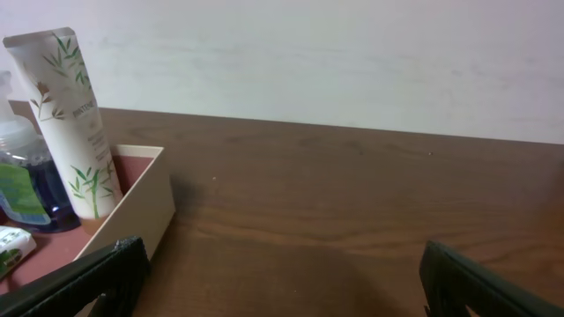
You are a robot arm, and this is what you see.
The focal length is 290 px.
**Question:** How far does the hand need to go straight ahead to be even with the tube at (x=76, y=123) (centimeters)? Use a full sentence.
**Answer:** The forward distance from the fingertips along the tool axis to the tube at (x=76, y=123) is 17.6 centimeters.

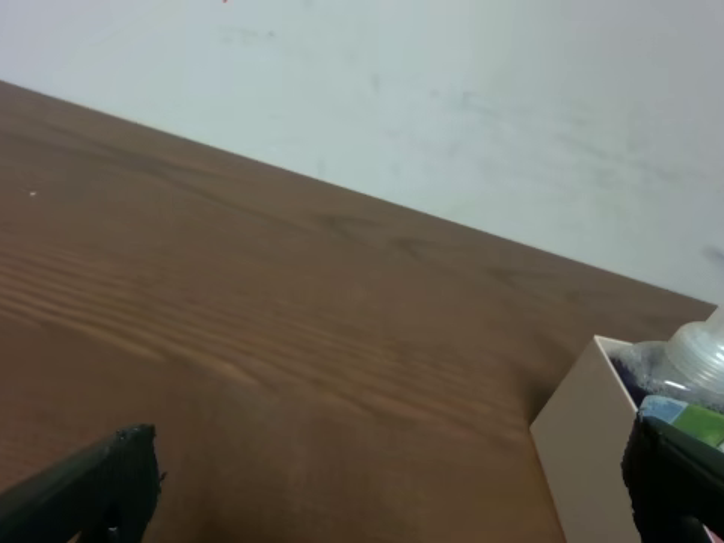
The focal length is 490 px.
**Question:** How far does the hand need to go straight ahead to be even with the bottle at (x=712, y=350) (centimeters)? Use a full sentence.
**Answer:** The forward distance from the fingertips along the tool axis to the bottle at (x=712, y=350) is 14.6 centimeters.

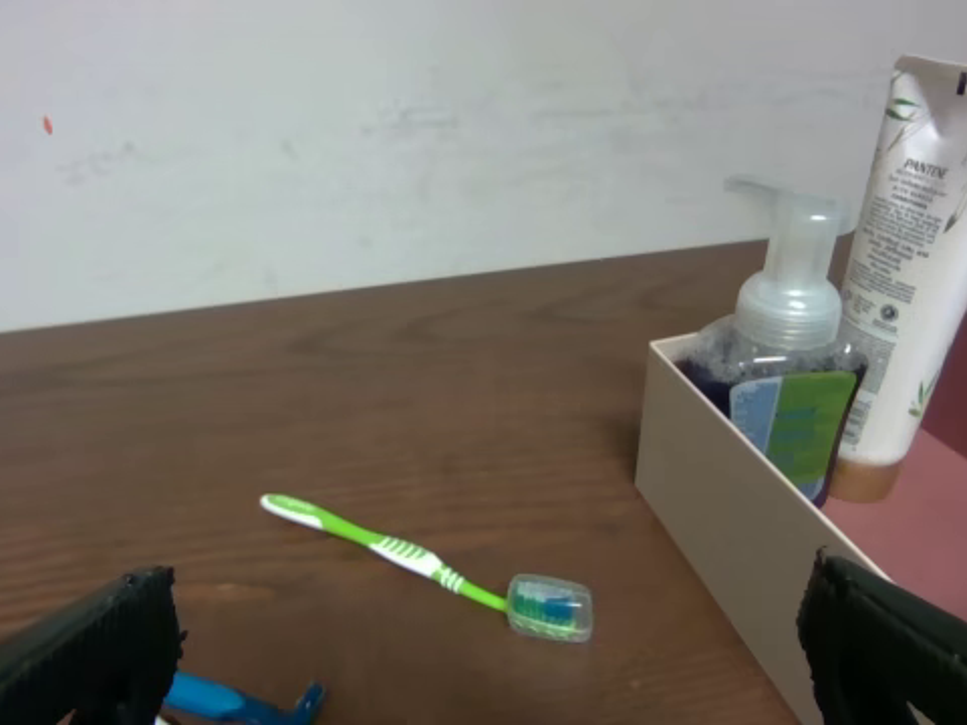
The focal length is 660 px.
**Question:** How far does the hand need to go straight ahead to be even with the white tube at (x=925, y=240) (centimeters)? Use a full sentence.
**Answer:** The forward distance from the fingertips along the tool axis to the white tube at (x=925, y=240) is 19.7 centimeters.

